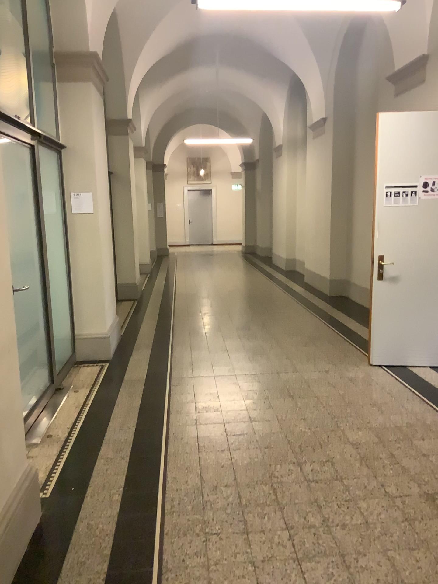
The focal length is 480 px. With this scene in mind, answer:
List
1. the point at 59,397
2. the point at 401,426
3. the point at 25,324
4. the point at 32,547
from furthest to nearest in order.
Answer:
the point at 59,397 → the point at 401,426 → the point at 25,324 → the point at 32,547

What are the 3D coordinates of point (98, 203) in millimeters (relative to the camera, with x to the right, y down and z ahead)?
(-1214, -835, 4902)

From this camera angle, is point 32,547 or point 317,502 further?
point 317,502

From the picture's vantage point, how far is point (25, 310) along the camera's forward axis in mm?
3117

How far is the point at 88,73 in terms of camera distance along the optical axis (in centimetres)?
469

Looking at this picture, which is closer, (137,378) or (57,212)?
(137,378)

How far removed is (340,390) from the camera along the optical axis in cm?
409

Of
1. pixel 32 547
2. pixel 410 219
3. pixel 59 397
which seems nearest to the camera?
pixel 32 547

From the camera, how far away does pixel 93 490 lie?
2.70 metres

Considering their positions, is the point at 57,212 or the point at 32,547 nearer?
the point at 32,547

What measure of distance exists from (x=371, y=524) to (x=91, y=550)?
1.35 metres

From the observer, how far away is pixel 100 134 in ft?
15.9

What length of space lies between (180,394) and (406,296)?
7.57 ft

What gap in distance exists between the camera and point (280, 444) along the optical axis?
319 centimetres

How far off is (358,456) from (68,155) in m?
3.82

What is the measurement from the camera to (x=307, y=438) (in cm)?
327

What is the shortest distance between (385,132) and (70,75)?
9.93ft

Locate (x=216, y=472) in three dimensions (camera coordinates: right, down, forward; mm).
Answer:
(-8, 1109, 2877)

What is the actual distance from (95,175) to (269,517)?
3.63 m

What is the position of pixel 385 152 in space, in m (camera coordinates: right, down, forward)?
(1.54, -1.22, 4.46)

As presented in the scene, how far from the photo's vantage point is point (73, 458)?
3053 mm

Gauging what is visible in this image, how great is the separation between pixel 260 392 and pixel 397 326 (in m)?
1.55

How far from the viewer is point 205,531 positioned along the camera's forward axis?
92.4 inches
